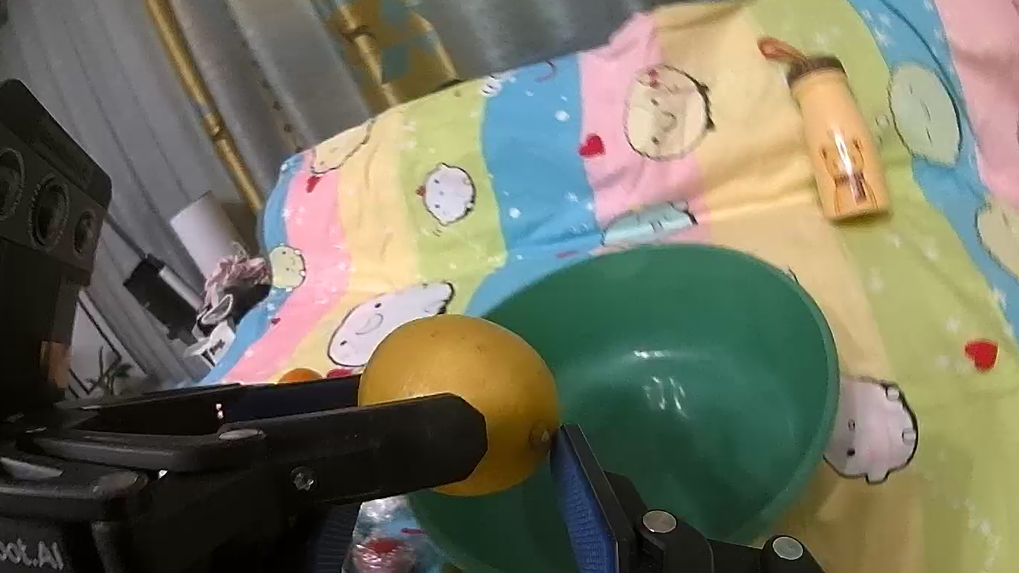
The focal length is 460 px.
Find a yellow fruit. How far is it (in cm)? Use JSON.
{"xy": [464, 357], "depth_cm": 11.0}
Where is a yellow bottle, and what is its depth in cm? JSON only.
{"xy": [837, 183], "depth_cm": 26.0}
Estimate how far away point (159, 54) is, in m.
1.02
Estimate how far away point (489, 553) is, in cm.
19.2
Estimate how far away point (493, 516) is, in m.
0.22
